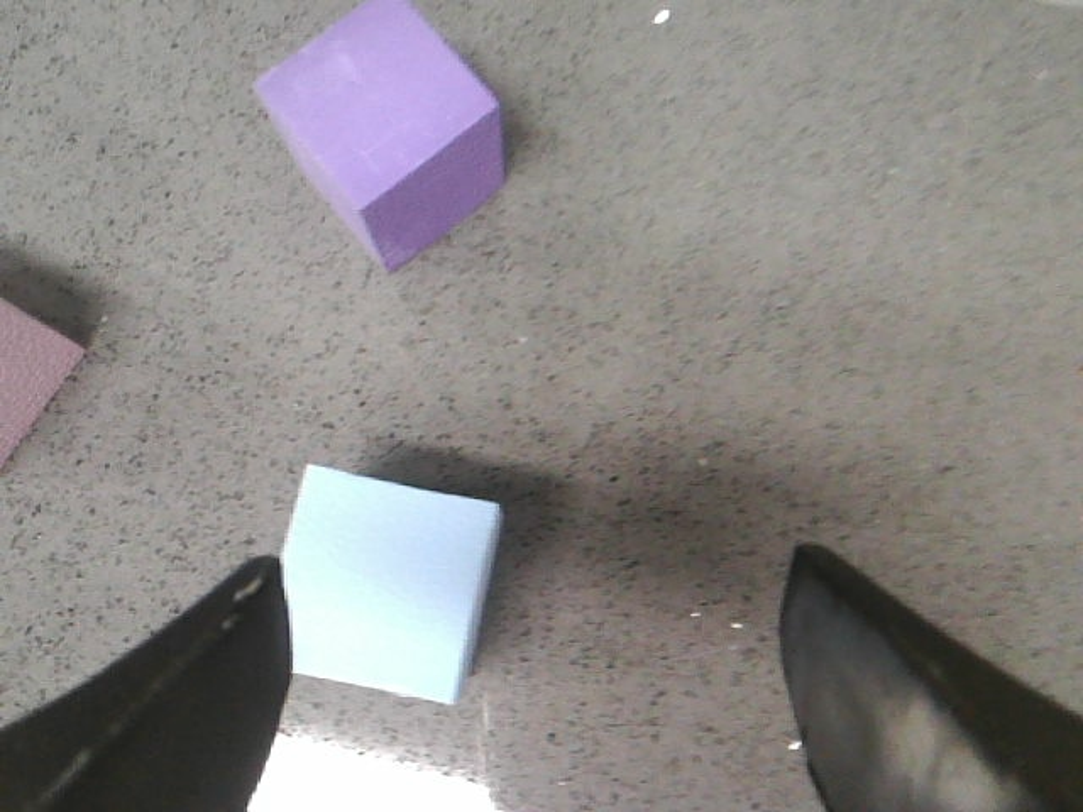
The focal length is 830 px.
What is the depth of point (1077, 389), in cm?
32.7
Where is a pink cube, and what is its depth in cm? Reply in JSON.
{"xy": [39, 356], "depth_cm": 29.7}
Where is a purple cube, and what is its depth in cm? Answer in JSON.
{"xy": [381, 114], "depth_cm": 27.9}
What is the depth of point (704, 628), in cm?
30.4
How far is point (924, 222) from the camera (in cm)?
34.1
